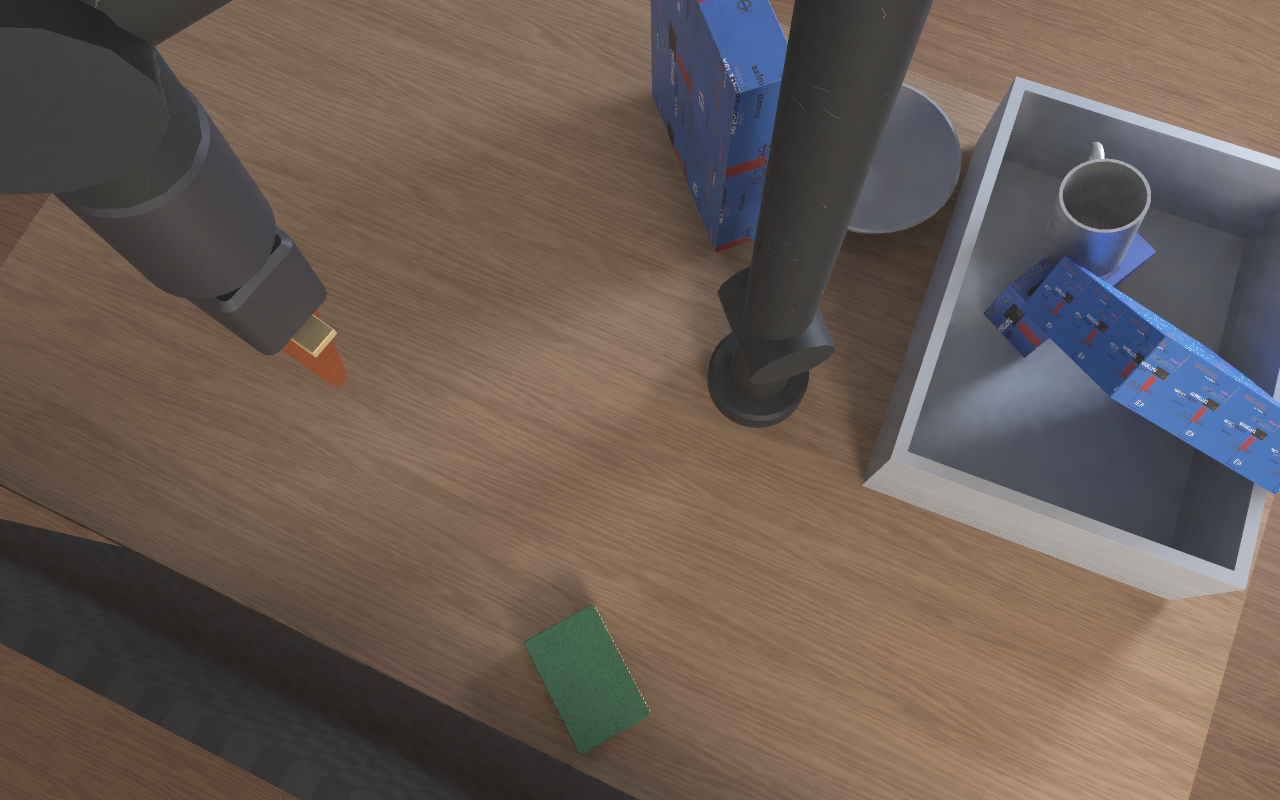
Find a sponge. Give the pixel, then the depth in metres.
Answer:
[587,679], 0.853 metres

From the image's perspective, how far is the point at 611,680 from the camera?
852 millimetres

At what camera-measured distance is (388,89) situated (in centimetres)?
105.7

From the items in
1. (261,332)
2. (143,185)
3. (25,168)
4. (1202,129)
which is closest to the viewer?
(25,168)

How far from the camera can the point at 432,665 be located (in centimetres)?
88.6

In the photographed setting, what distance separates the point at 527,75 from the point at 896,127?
0.407 meters

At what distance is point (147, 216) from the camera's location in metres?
0.339

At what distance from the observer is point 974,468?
0.924m

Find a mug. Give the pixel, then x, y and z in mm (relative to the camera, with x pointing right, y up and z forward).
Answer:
(1097,206), at (429, 182, 893)

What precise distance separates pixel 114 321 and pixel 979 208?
2.849 feet

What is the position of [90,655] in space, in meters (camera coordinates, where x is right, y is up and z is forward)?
(-0.426, -0.198, 0.738)

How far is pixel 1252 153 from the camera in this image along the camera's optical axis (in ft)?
2.890

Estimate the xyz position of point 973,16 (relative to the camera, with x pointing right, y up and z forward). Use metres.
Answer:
(0.727, 0.836, 2.076)

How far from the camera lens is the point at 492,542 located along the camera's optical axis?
917 mm

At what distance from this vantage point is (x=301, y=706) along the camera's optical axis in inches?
35.97

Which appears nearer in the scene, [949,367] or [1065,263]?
[1065,263]

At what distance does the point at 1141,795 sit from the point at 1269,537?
116.4 cm

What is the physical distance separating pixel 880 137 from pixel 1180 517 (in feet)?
2.030
